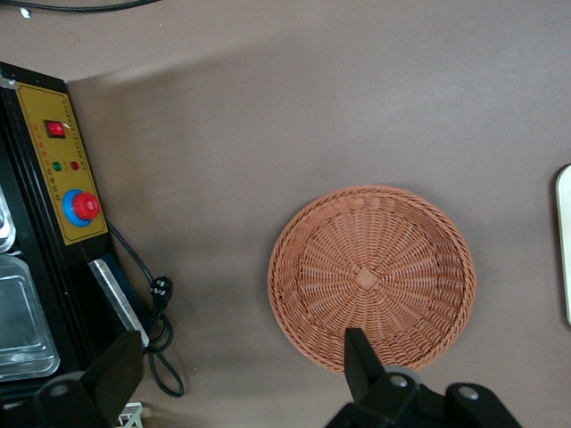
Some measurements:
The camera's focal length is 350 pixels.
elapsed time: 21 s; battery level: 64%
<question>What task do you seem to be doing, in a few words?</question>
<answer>Possibly reaching for the wicker basket</answer>
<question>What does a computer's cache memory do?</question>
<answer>It keeps frequently used data close at hand so the processor can get it faster.</answer>
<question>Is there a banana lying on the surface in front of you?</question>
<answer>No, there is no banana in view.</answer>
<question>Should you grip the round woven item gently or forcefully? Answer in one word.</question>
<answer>Gently</answer>
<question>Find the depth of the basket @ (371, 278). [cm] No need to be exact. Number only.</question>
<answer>54</answer>
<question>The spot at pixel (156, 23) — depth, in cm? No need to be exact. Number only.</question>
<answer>53</answer>
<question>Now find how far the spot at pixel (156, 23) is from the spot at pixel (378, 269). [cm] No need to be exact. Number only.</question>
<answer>51</answer>
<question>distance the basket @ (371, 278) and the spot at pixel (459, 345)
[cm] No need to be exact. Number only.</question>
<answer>18</answer>
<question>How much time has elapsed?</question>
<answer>21 seconds</answer>
